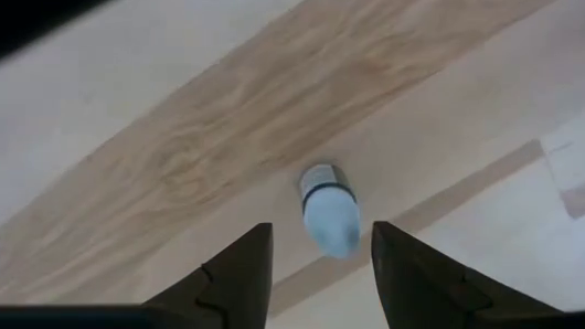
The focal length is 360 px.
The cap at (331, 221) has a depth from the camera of 11.8 cm.
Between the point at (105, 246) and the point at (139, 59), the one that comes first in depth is the point at (139, 59).
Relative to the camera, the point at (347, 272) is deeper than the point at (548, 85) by 2.9 cm.
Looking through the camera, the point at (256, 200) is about 15.3 cm away.
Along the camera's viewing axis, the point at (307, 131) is 14.3 cm out.
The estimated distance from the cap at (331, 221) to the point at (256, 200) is 4.5 cm.
